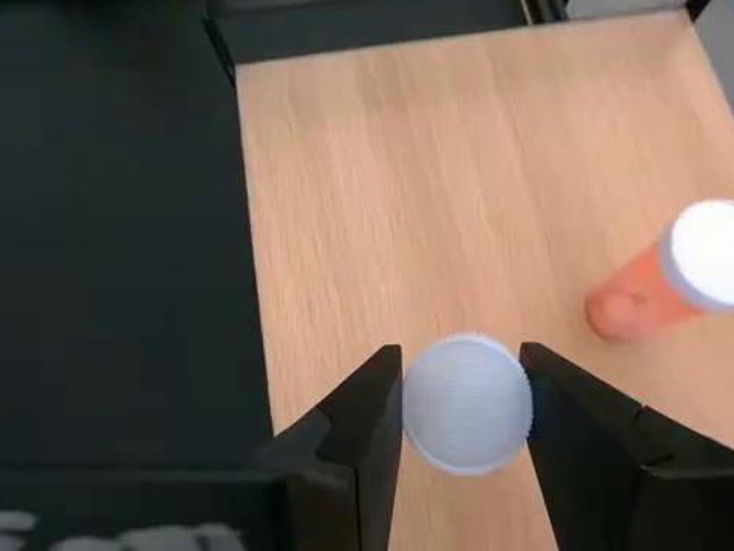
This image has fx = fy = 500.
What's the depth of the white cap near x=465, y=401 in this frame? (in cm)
roughly 9.5 centimeters

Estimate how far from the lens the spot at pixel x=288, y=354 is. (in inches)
roughly 6.7 inches

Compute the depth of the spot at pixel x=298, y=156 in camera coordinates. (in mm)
roughly 195 millimeters

